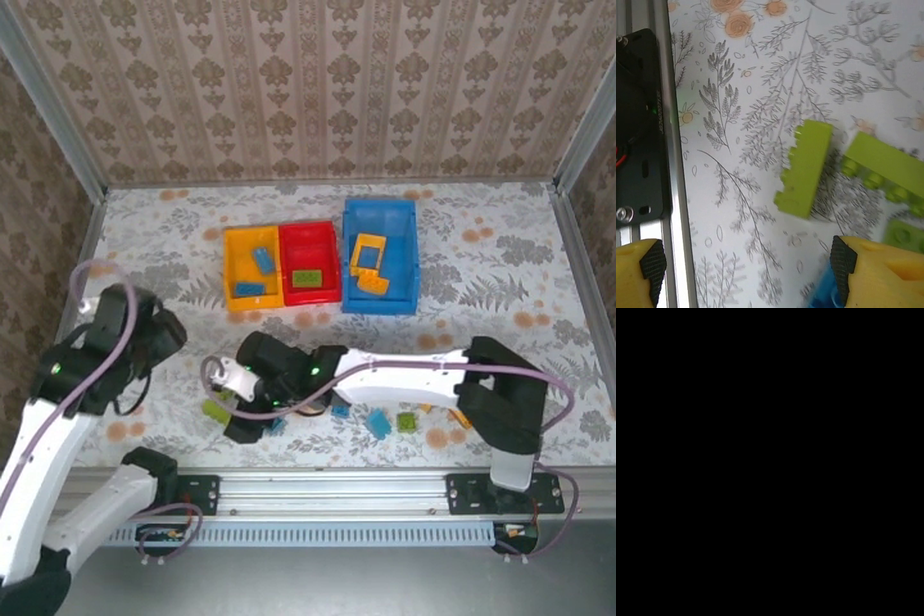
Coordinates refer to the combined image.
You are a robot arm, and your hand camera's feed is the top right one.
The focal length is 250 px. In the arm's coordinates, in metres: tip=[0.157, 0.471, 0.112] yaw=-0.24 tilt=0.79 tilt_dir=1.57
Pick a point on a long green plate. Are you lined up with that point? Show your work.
Long green plate: at (897, 174)
Going straight down, the gripper lands at: (776, 243)
Offset right in the image ≈ 0.076 m
Offset up in the image ≈ 0.037 m
Image right, in the arm's axes = (cos(yaw), sin(yaw)) = (cos(-0.24), sin(-0.24)) = (0.971, -0.238)
Image up, in the arm's axes = (-sin(yaw), cos(yaw)) = (0.238, 0.971)
Move = offset right × image right + offset up × image up = 0.076 × (0.971, -0.238) + 0.037 × (0.238, 0.971) = (0.083, 0.018) m
Target = tip + move = (0.157, 0.471) + (0.083, 0.018) = (0.240, 0.489) m
Length of the move = √(0.083² + 0.018²) = 0.085 m
Lined up (within 0.02 m)? 0.085 ≥ 0.02, so no
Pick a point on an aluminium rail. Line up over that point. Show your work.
Aluminium rail: at (669, 128)
Going straight down, the gripper lands at: (776, 243)
Offset right in the image ≈ -0.094 m
Offset up in the image ≈ 0.101 m
Image right, in the arm's axes = (cos(yaw), sin(yaw)) = (cos(-0.24), sin(-0.24)) = (0.971, -0.238)
Image up, in the arm's axes = (-sin(yaw), cos(yaw)) = (0.238, 0.971)
Move = offset right × image right + offset up × image up = -0.094 × (0.971, -0.238) + 0.101 × (0.238, 0.971) = (-0.067, 0.120) m
Target = tip + move = (0.157, 0.471) + (-0.067, 0.120) = (0.090, 0.591) m
Length of the move = √((-0.067)² + 0.120²) = 0.137 m
Already lined up (within 0.02 m)? 0.137 ≥ 0.02, so no
